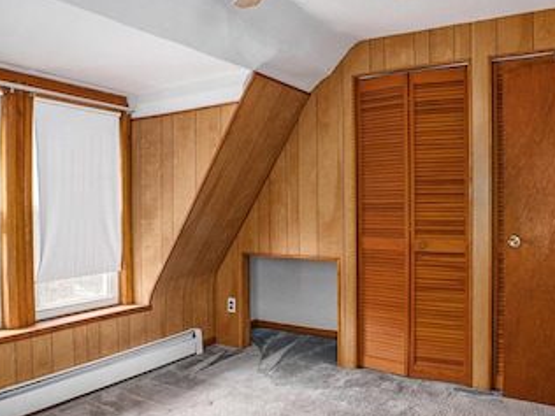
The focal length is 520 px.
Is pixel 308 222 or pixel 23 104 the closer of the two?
pixel 23 104

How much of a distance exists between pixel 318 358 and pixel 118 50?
256cm

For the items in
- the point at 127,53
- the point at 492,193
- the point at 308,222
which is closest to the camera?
the point at 127,53

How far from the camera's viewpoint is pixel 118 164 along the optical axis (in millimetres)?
3652

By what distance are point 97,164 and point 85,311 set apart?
101 cm

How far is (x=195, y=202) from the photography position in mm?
3437

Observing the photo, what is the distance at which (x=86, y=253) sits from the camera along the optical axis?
342cm

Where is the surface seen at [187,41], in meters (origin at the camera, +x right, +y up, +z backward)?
(-0.44, 0.81, -2.51)

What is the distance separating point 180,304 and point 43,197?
4.44 ft

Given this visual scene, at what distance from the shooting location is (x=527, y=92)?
3059mm

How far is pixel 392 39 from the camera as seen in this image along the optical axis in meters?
3.45

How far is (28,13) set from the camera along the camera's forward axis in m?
2.12

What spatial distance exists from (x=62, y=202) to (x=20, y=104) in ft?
2.14

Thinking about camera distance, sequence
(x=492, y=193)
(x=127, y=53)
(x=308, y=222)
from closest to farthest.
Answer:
1. (x=127, y=53)
2. (x=492, y=193)
3. (x=308, y=222)

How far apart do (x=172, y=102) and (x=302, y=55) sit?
0.94 m

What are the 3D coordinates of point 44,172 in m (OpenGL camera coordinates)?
(-1.44, 0.22, -3.14)

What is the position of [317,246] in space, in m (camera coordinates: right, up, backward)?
(0.28, -0.28, -3.76)

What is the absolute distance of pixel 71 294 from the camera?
3.41 meters

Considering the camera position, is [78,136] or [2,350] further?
[78,136]

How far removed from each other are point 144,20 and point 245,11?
60cm

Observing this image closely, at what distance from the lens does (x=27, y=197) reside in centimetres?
303

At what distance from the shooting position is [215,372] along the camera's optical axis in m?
3.55
